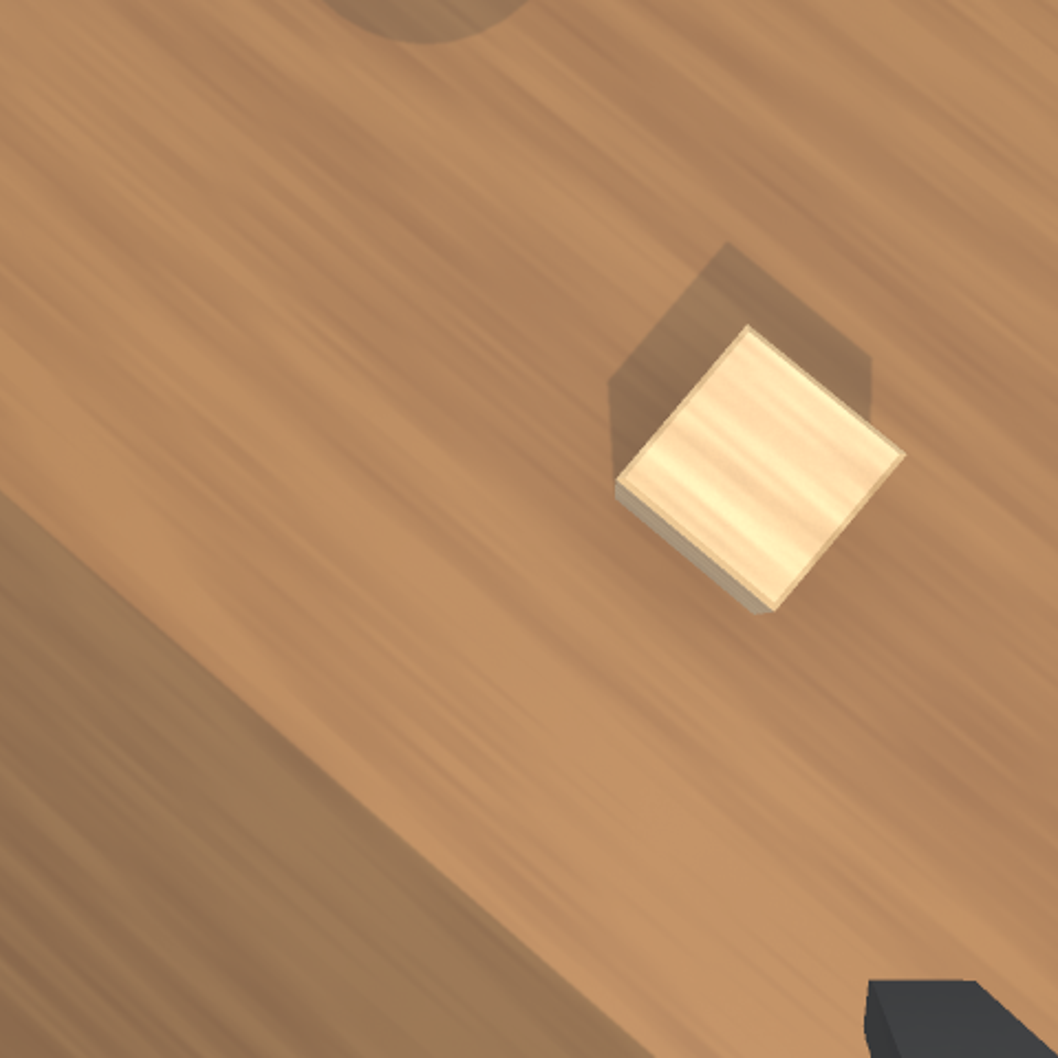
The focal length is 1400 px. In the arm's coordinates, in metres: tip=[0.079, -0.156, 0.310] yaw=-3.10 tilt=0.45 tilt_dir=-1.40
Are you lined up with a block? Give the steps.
Block: at (757, 472)
Spot straight below the gripper: (508, 730)
Offset right in the image ~ 0.056 m
Offset up in the image ~ 0.059 m
Image right, in the arm's axes = (cos(yaw), sin(yaw)) = (cos(-3.10), sin(-3.10)) = (-0.999, -0.042)
Image up, in the arm's axes = (-sin(yaw), cos(yaw)) = (0.042, -0.999)
Move = offset right * image right + offset up * image up = 0.056 * (-0.999, -0.042) + 0.059 * (0.042, -0.999) = (-0.053, -0.061) m
Goal = tip + move = (0.079, -0.156) + (-0.053, -0.061) = (0.026, -0.217) m
Length of the move = sqrt((-0.053)**2 + (-0.061)**2) = 0.081 m
Lined up (within 0.02 m)? 0.081 >= 0.02, so no
